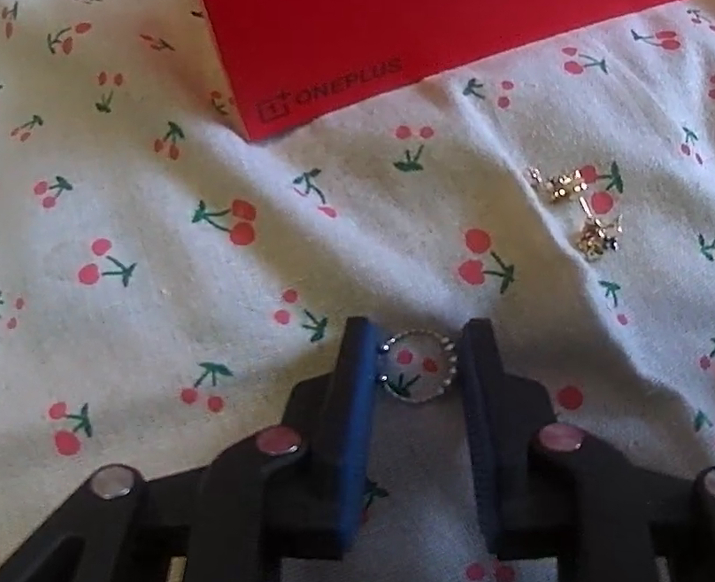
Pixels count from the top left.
How far is point [234, 306] from where the picture was taken?
Options: 0.066 meters | 0.416 meters | 0.122 meters | 0.225 meters
0.122 meters
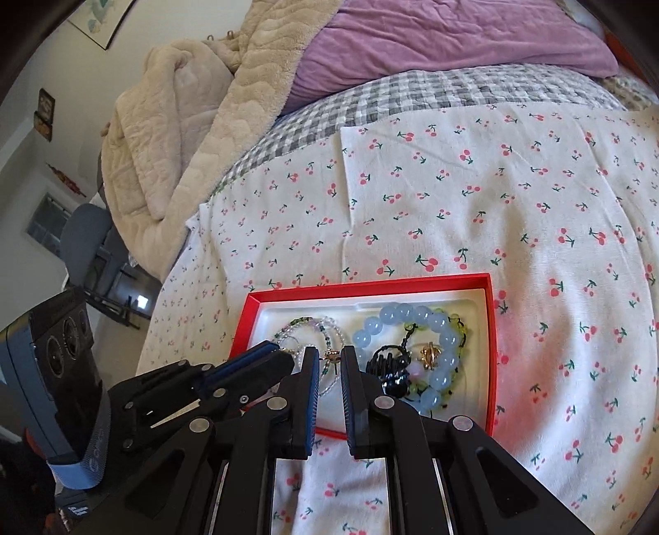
How far is point [384, 503] from where the picture was taken?
Options: 0.038 meters | 0.069 meters | 0.021 meters | 0.125 meters
0.125 meters
